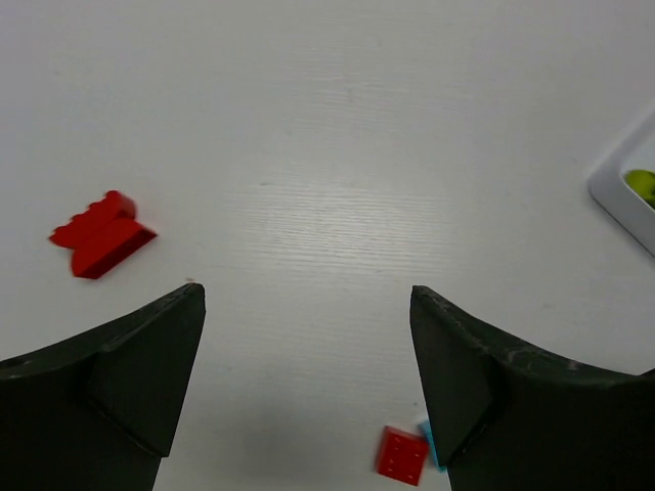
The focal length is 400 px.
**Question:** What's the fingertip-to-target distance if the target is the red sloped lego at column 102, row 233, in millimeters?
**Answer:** 226 millimeters

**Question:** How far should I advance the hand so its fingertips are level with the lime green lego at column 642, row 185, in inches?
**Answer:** 6.8 inches

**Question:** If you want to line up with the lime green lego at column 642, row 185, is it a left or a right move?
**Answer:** right

